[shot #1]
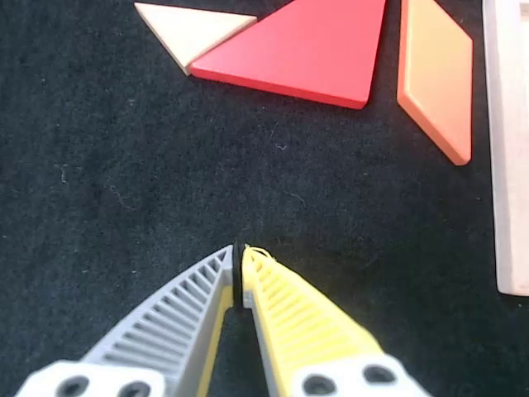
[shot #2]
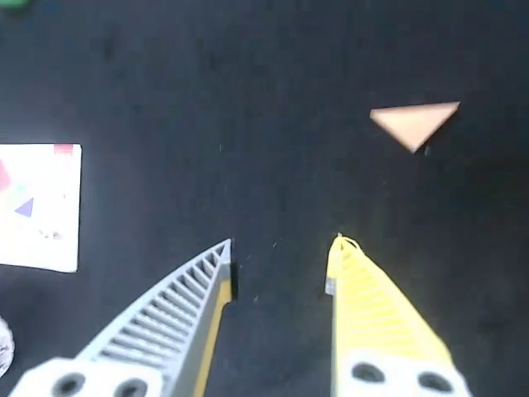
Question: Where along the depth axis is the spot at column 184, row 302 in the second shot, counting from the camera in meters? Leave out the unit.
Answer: 0.098

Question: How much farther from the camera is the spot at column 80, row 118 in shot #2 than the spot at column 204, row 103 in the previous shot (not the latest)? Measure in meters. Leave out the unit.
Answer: 0.149

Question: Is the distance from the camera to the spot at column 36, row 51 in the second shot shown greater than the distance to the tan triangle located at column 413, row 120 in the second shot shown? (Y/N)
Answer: Y

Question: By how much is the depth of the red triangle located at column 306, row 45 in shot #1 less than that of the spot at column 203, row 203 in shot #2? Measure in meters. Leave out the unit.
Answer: 0.124

